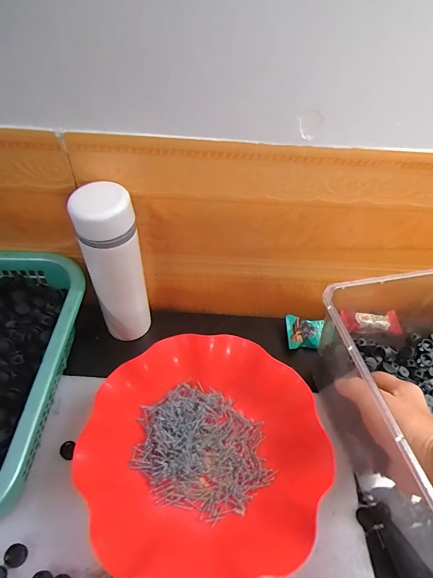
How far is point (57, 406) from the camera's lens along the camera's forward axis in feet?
1.317

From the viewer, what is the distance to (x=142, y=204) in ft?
1.226

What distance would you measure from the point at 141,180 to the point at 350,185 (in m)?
0.211

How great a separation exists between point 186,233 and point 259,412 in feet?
0.724

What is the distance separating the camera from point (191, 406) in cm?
39.4

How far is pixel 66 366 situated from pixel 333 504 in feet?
1.085

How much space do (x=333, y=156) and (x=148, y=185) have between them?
0.182m

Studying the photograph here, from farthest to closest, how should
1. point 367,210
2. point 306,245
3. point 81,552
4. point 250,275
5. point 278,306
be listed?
point 278,306 → point 250,275 → point 306,245 → point 367,210 → point 81,552

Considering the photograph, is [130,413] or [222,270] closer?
[130,413]

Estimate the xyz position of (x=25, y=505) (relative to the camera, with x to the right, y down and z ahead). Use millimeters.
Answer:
(-182, 207, 337)

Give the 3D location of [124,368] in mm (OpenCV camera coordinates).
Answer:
(-99, 85, 377)

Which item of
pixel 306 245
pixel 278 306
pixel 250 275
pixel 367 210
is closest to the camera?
pixel 367 210

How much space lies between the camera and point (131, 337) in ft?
1.502

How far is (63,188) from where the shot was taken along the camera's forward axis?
359mm

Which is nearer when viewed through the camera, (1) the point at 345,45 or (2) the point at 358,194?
(2) the point at 358,194

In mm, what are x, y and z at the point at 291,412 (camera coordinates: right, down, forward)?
(77, 125, 360)

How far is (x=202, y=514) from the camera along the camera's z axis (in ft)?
1.106

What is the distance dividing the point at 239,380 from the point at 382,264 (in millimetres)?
227

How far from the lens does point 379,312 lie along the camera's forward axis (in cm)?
51.5

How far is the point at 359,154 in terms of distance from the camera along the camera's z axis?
0.332 meters

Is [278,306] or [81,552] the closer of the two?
[81,552]

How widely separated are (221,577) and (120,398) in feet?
0.593

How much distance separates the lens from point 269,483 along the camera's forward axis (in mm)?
351
